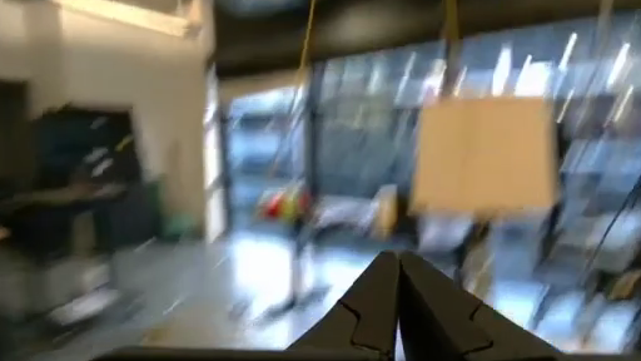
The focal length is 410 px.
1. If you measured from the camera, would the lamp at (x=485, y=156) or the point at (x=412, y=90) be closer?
the lamp at (x=485, y=156)
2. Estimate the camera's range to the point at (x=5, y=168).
approximately 2727 millimeters
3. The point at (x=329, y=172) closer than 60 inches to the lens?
no
